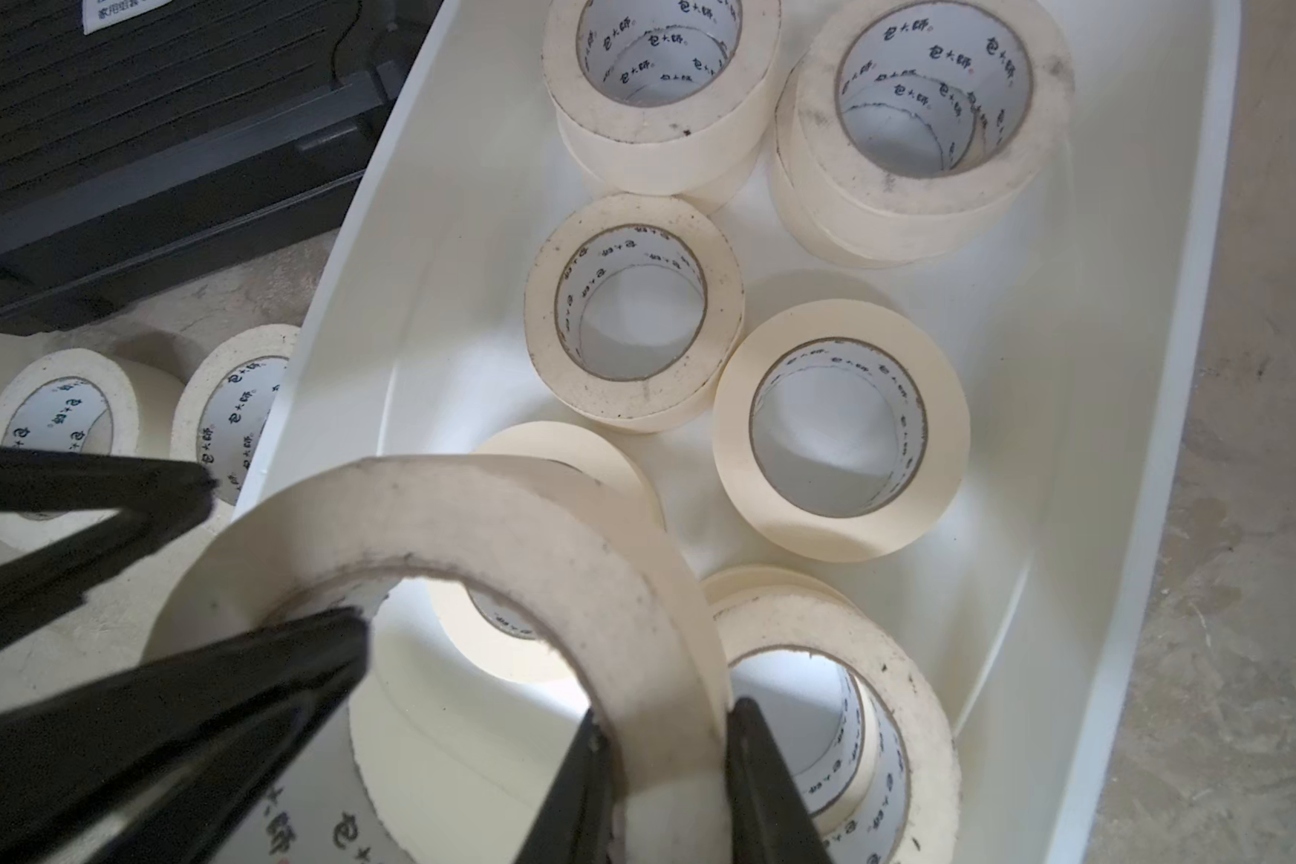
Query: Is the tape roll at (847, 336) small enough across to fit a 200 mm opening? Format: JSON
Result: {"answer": true}
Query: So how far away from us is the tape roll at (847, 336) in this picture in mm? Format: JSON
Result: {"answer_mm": 240}
